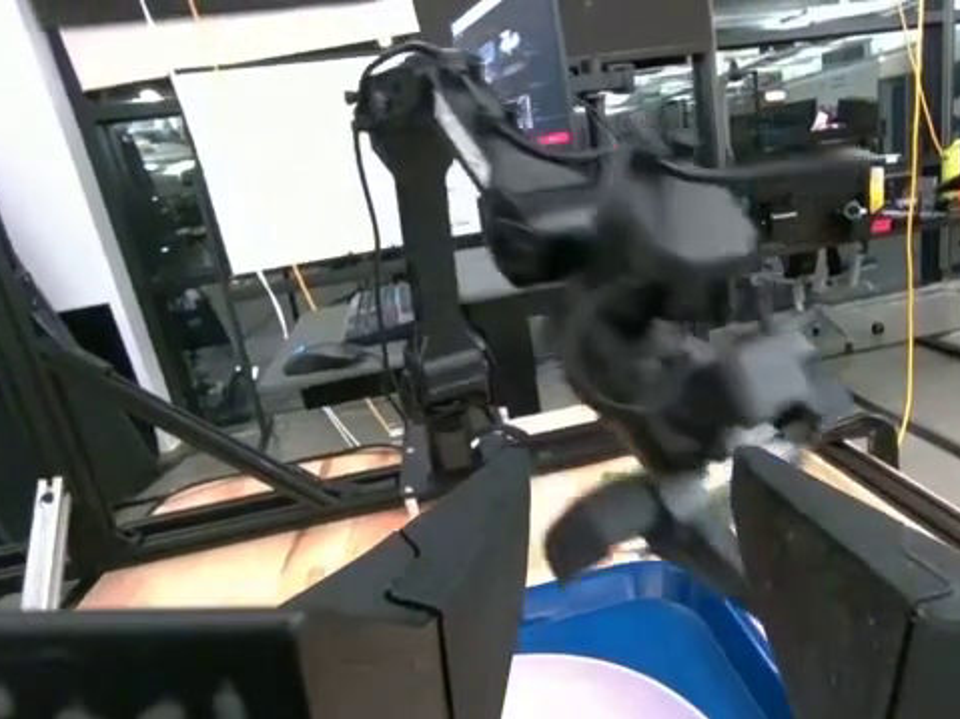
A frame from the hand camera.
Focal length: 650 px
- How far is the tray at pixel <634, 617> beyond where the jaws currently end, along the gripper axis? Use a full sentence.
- The approach-axis offset between the TCP and the tray at pixel <634, 617> is 0.276m.
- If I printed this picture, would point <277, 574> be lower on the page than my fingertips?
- Yes.
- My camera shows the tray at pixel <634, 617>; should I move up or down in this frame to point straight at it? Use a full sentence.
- In image space, the end effector points at the tray at pixel <634, 617> after moving down.
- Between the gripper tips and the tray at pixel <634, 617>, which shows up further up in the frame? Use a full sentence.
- In the frame, the gripper tips appear further up.
